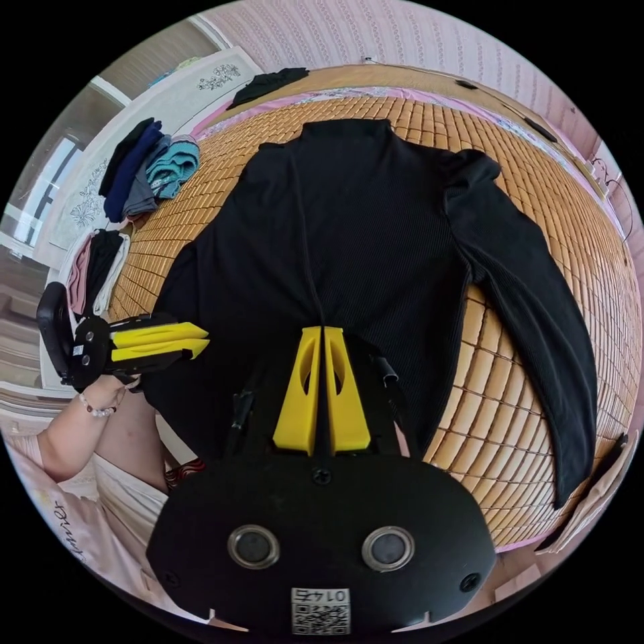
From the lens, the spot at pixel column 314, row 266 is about 170 mm away.
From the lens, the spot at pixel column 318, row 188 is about 192 mm away.
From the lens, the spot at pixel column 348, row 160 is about 190 mm away.
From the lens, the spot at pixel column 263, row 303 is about 176 mm away.
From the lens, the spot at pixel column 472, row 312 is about 127 mm away.
